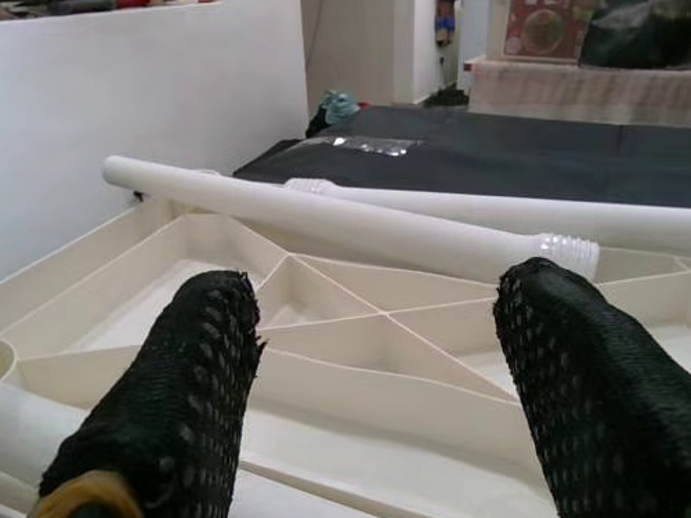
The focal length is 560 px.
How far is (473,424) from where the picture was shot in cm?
23.4

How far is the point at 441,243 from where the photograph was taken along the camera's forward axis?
14.26 inches

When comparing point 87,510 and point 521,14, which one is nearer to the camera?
point 87,510

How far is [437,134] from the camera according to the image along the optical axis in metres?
0.71

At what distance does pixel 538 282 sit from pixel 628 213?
0.31 m

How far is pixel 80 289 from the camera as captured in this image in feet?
1.13

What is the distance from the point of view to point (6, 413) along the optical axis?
8.16 inches

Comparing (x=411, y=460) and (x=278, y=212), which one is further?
(x=278, y=212)

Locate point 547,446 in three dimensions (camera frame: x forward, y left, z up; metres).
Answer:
(0.082, -0.029, -0.027)

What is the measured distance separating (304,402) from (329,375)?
1.9 cm

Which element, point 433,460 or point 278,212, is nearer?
point 433,460

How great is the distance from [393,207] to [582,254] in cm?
14.0

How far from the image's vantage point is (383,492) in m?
0.22

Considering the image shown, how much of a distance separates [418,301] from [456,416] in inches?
4.47

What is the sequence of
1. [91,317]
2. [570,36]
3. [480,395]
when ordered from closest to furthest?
1. [480,395]
2. [91,317]
3. [570,36]

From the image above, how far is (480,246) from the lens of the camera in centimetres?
35.1

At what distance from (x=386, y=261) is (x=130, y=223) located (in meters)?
0.19

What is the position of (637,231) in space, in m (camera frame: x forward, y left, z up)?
(0.351, -0.180, 0.017)

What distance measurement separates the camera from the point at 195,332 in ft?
0.25

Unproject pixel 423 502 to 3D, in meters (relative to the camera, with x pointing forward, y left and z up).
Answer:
(0.216, -0.030, -0.094)

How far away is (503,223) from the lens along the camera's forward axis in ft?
1.25

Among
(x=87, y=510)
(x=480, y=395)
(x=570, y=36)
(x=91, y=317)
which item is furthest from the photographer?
(x=570, y=36)

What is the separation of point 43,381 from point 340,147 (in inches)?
18.49
